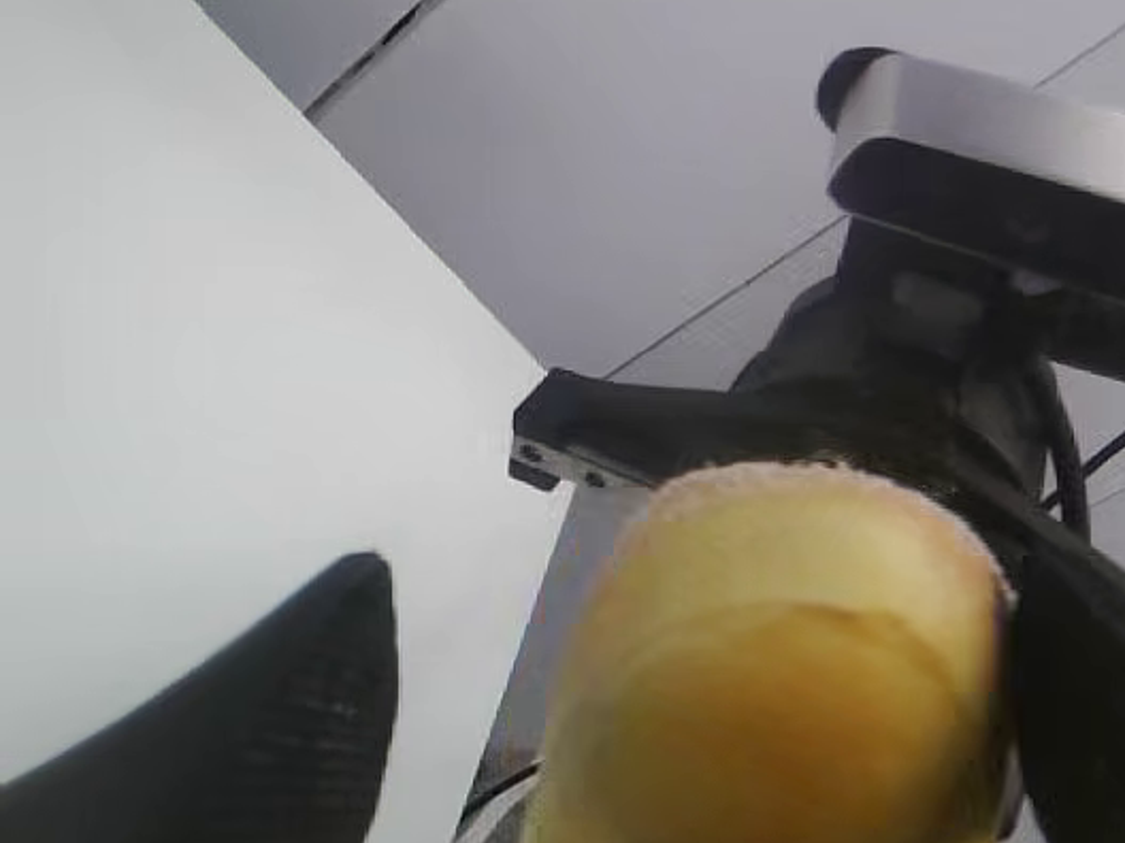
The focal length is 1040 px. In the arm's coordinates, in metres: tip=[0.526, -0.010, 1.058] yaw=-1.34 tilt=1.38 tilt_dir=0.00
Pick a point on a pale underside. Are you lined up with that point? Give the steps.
Pale underside: at (778, 692)
Spot straight below the gripper: (703, 626)
Offset right in the picture ≈ -0.001 m
Offset up in the picture ≈ -0.014 m
Picture right, in the arm's axes = (cos(yaw), sin(yaw)) = (cos(-1.34), sin(-1.34)) = (0.229, -0.973)
Picture up, in the arm's axes = (-sin(yaw), cos(yaw)) = (0.973, 0.229)
Move = offset right * picture right + offset up * picture up = -0.001 * (0.229, -0.973) + (-0.014) * (0.973, 0.229) = (-0.014, -0.002) m
Target = tip + move = (0.526, -0.010) + (-0.014, -0.002) = (0.512, -0.012) m
Length of the move = sqrt((-0.014)^2 + (-0.002)^2) = 0.014 m
Lined up (within 0.02 m)? 0.014 < 0.02, so yes
